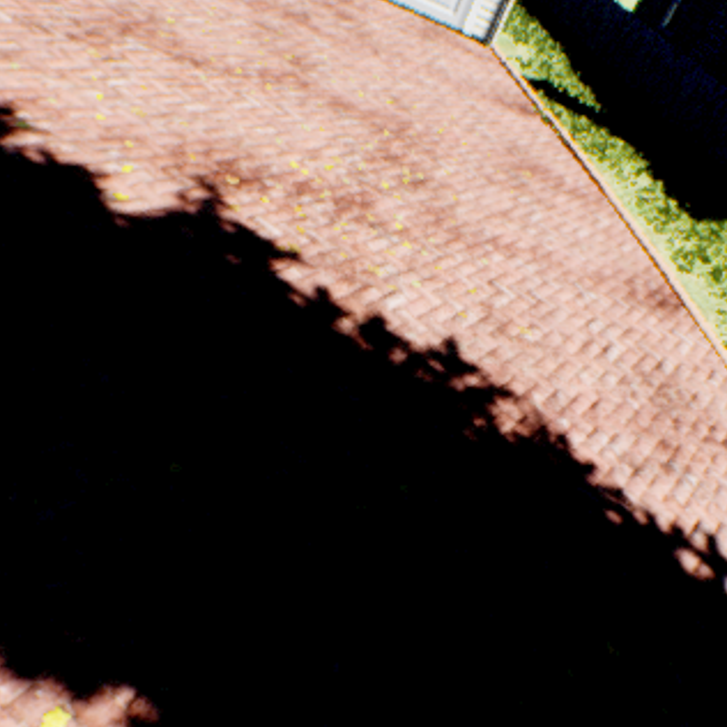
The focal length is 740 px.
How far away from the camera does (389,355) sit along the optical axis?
6133 millimetres

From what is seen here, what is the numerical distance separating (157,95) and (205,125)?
1.92 ft

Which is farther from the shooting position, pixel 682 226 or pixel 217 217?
pixel 682 226

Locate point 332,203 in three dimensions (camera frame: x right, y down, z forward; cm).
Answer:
(-28, -155, 768)

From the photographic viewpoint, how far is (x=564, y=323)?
770 cm

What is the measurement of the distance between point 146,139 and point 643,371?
5.37 meters

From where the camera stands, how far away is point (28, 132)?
21.4ft

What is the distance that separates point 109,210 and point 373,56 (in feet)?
24.3

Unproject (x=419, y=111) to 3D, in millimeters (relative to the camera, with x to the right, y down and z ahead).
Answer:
(853, -3484, 10970)

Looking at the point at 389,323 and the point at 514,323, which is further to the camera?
the point at 514,323

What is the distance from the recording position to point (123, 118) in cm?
733

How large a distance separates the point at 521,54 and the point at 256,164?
11.0 meters

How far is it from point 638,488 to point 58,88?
6.35 meters

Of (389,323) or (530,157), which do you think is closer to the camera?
(389,323)

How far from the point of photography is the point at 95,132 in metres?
6.94

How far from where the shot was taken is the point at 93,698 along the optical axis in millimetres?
3351

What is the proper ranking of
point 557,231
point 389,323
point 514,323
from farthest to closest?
point 557,231 → point 514,323 → point 389,323

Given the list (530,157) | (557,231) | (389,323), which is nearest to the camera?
(389,323)

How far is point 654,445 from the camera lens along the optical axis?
21.9ft

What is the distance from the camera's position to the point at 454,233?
27.2 feet

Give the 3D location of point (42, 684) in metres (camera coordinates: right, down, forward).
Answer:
(-1.48, 1.50, 3.32)

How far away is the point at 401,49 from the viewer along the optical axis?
43.4 ft

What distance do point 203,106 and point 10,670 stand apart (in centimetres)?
634
